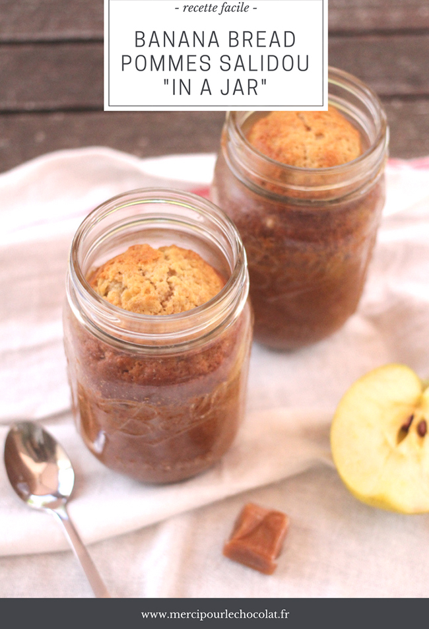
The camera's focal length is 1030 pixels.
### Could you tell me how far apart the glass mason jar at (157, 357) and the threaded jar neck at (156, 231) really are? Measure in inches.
About 3 in, straight-line.

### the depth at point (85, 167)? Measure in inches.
22 in from the camera.

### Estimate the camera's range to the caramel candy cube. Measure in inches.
17 in.

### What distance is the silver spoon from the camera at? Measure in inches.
Approximately 18 in.

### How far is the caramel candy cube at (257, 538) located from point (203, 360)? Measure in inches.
~4 in

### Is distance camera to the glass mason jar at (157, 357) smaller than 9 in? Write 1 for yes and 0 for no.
0

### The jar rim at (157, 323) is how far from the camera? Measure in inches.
It's 15 in away.

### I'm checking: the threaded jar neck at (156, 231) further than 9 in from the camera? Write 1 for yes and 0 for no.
1

